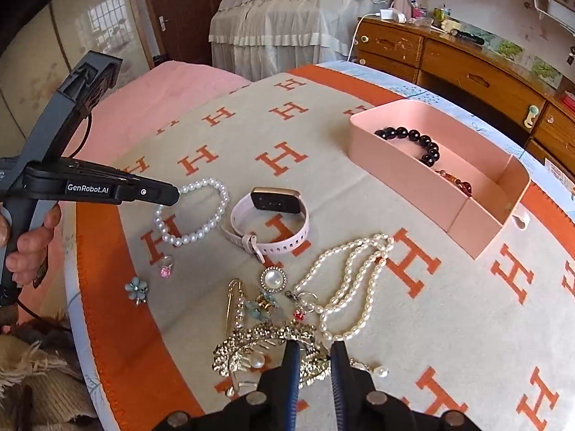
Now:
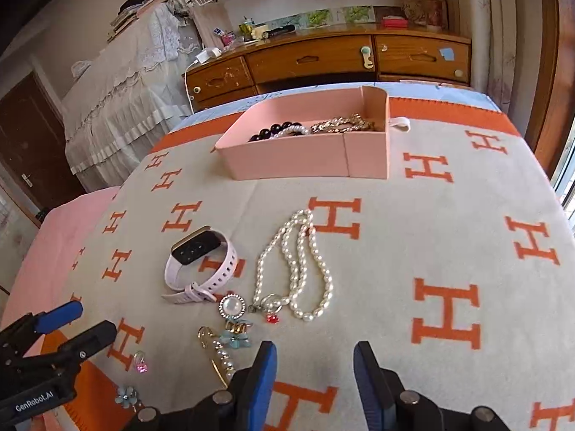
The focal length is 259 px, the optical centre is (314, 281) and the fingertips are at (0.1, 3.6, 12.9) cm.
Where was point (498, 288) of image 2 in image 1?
[480, 421]
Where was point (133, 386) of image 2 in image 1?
[148, 283]
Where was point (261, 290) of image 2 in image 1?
[306, 283]
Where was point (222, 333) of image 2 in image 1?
[251, 300]
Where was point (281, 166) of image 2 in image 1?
[396, 179]
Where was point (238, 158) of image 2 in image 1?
[363, 142]
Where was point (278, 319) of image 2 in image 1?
[303, 319]
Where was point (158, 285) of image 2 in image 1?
[222, 212]
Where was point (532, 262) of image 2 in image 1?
[522, 421]
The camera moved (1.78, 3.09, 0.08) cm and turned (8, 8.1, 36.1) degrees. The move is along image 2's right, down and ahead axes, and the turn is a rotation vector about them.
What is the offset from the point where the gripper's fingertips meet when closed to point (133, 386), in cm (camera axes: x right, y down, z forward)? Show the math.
In image 1: (148, 283)
Lens distortion: too large to triangulate
Depth by eye ~ 16.6 cm
Right of the camera ~ -15.3 cm
Down from the camera ~ 9.0 cm
From the fingertips = (right, down, depth) - fingertips = (-15.3, 9.0, 16.6) - (0.1, 3.6, 12.9) = (-15.4, 5.4, 3.7) cm
Between the fingers? no
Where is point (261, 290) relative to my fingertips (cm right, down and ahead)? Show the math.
In image 1: (306, 283)
Lens distortion: small
With the camera's turn undone = (306, 283) rotated by (-8, -8.1, -36.1) degrees = (285, 333)
Parallax in y = 333 - 290 = 43 px
Pixels from centre = 333 - 281 = 52 px
Depth = (focal length * move down - pixels from centre * move ahead) / parallax = (259 * 3.09 - 52 * 0.08) / 43 = (800.31 - 4.16) / 43 = 796.15 / 43 = 18.5 cm
Right of the camera = (x - centre x) * depth / focal length = (261 - 314) * 18.5 / 259 = -3.8 cm
Down from the camera = (y - centre y) * depth / focal length = (290 - 281) * 18.5 / 259 = 0.6 cm
From the fingertips = (right, down, depth) - fingertips = (-3.8, 0.6, 18.5) - (0.1, 3.6, 12.9) = (-3.9, -3.0, 5.6) cm
Between the fingers? no
